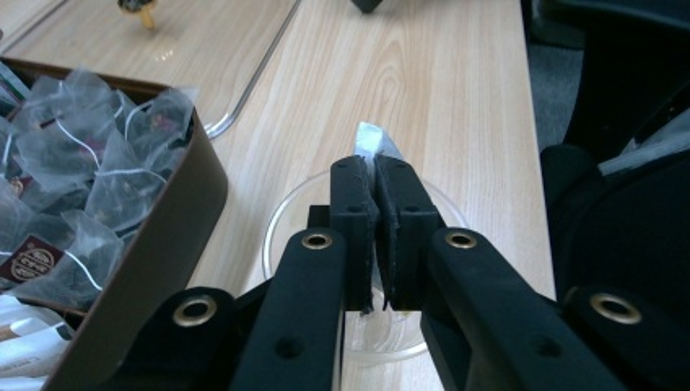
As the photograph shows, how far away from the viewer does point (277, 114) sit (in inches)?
11.08

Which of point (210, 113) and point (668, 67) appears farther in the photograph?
point (668, 67)

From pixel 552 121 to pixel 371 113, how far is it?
902 mm

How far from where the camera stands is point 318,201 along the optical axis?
23.8 centimetres

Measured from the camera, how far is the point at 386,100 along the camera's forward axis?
289 millimetres

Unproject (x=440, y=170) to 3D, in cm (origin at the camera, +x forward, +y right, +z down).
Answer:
(25.2, 6.8, -1.8)

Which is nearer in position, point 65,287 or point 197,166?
point 65,287

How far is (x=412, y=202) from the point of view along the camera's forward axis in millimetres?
91

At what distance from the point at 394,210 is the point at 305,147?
0.184m

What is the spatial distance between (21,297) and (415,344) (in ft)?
0.605

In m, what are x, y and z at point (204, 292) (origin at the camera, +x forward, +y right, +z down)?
(0.065, -0.026, 0.018)

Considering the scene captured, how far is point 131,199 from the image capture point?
0.561ft

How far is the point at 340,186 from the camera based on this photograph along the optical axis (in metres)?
0.102

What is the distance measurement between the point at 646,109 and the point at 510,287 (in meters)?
0.402

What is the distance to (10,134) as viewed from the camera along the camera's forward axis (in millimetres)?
193

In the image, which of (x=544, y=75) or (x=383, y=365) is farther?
(x=544, y=75)

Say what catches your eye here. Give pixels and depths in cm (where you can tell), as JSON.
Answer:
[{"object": "small clear cup", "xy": [280, 219]}, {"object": "white pyramid tea bag", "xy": [371, 142]}, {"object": "brown compartment box", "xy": [174, 237], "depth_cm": 18.4}]

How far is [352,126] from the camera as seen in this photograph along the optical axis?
10.82 inches
